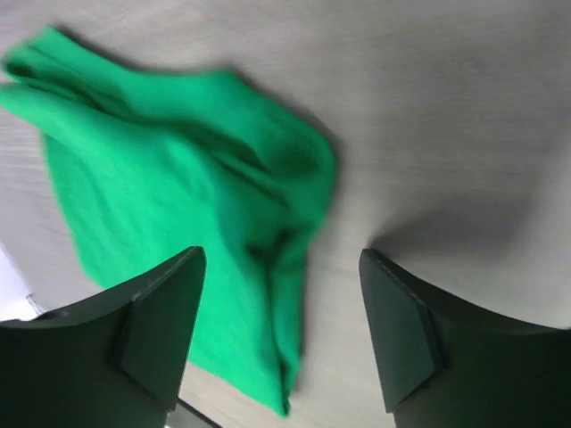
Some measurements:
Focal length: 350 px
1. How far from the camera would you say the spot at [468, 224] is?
roughly 11.8 centimeters
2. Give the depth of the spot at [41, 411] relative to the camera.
roughly 5.6 centimeters
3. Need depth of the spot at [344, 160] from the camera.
roughly 13.4 centimeters
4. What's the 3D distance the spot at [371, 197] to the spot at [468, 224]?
roughly 3.5 centimeters
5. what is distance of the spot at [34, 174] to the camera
roughly 33.3 centimeters
